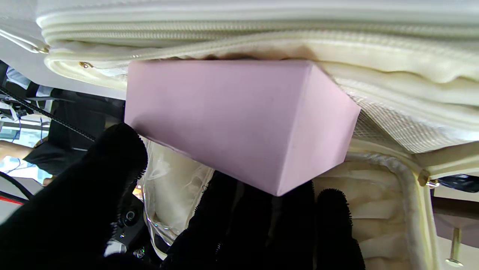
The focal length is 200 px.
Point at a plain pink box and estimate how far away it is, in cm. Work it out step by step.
Pixel: (256, 116)
Endpoints: (241, 181), (242, 60)
Apparent size = sqrt((242 - 241)**2 + (181 - 60)**2) = 121 px
Physical size ~ 3.7 cm
Depth = focal length * physical size / apparent size = 200 * 3.7 / 121 = 6.1 cm
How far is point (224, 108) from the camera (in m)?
0.065
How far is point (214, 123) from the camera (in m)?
0.067
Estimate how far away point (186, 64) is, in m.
0.072
